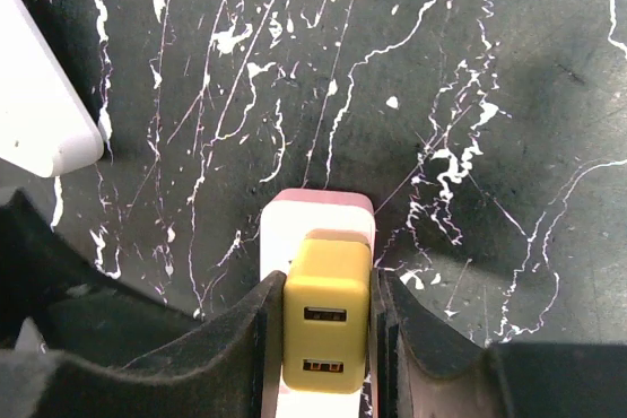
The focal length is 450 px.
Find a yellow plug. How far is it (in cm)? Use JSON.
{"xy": [327, 284], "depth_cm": 12.7}
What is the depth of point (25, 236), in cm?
15.9
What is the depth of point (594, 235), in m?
0.16
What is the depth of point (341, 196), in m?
0.18
